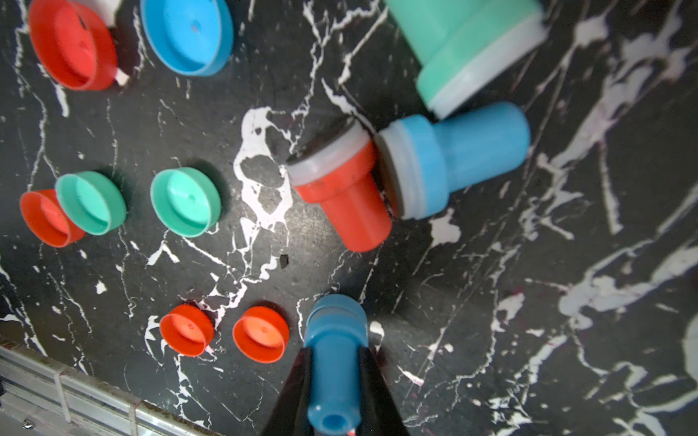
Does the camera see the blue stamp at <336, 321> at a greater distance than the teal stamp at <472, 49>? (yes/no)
Yes
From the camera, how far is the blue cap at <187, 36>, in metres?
0.079 m
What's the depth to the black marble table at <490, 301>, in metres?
0.095 m
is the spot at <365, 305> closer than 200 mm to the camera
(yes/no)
Yes
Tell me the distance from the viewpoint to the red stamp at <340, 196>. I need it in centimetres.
6.8 cm
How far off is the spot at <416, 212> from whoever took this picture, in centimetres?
6.5 cm
